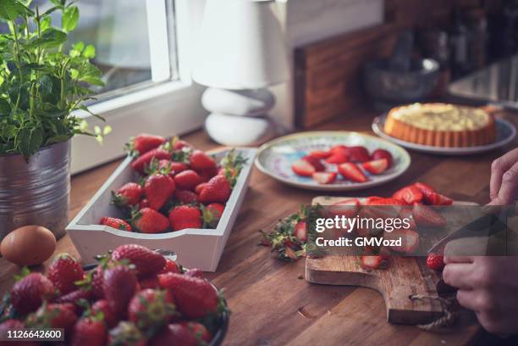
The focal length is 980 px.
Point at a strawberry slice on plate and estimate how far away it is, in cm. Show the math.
Location: (351, 172)
Opposite edges: (338, 165), (366, 180)
Size in pixels = √((366 − 338)² + (180 − 165)²) = 32 px
Physical size ≈ 4.5 cm
Distance = focal length × physical size / size in pixels = 980 × 4.5 / 32 = 137.8 cm
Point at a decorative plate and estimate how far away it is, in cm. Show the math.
Location: (323, 141)
Opposite edges: (256, 158), (410, 161)
Size in pixels = √((410 − 256)² + (161 − 158)²) = 154 px
Physical size ≈ 24.0 cm
Distance = focal length × physical size / size in pixels = 980 × 24.0 / 154 = 152.7 cm
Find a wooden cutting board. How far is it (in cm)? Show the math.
Location: (383, 280)
Opposite edges: (307, 258), (441, 307)
Size in pixels = √((441 − 307)² + (307 − 258)²) = 143 px
Physical size ≈ 16.7 cm
Distance = focal length × physical size / size in pixels = 980 × 16.7 / 143 = 114.4 cm
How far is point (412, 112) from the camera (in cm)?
163.0
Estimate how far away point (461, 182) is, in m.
1.451
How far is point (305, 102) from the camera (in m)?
1.687
